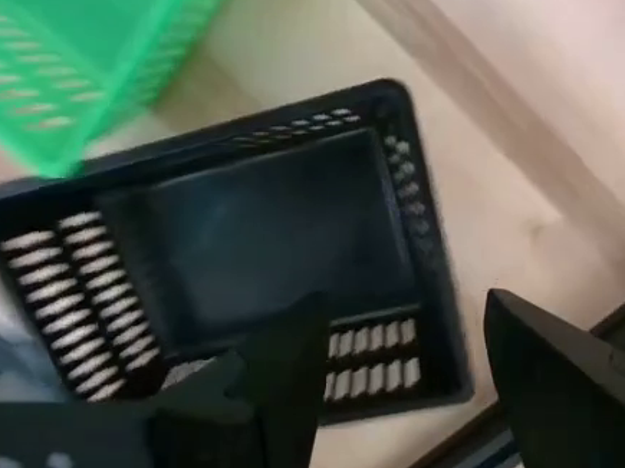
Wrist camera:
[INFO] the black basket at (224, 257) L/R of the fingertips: left
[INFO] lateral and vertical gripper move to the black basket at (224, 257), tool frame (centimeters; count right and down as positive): [-8, 4]
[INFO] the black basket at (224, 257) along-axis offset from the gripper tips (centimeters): 12
